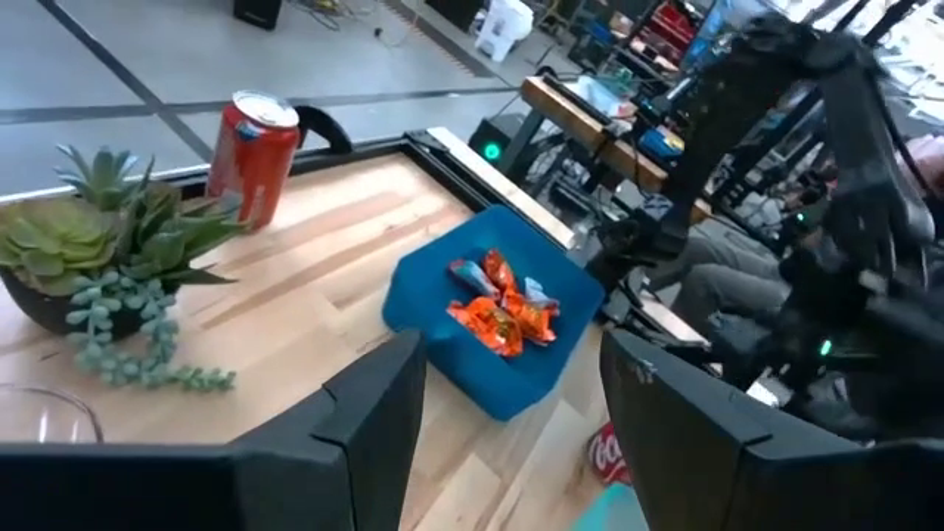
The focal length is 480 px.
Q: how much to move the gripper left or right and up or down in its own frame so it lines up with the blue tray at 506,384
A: Right: 1.7cm, down: 18.8cm.
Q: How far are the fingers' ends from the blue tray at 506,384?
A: Approximately 33.2cm.
